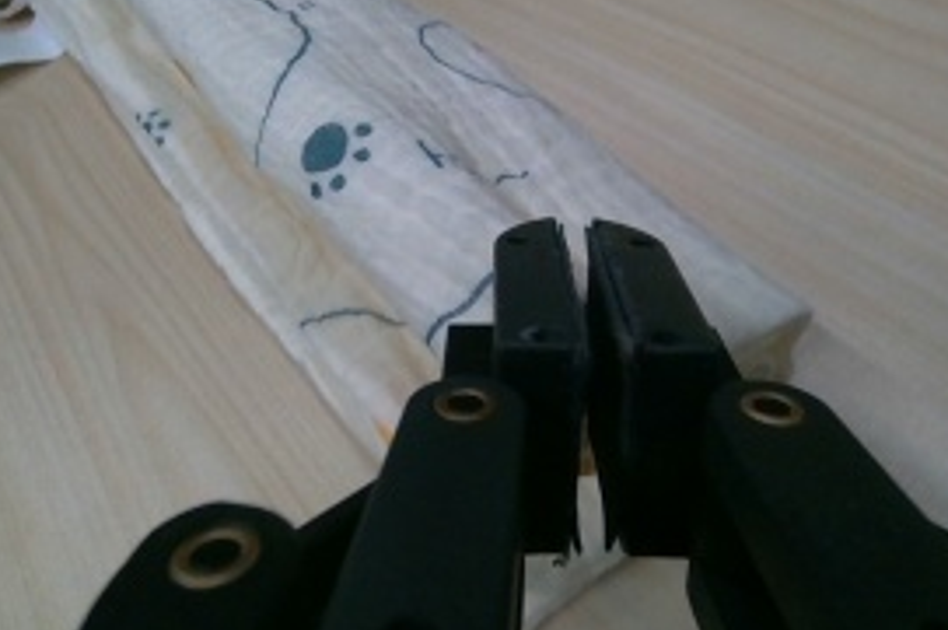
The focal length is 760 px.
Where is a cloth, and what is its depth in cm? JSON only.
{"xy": [351, 145], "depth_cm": 16.3}
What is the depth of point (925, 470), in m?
0.130
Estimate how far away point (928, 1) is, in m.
0.190
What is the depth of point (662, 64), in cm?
19.8
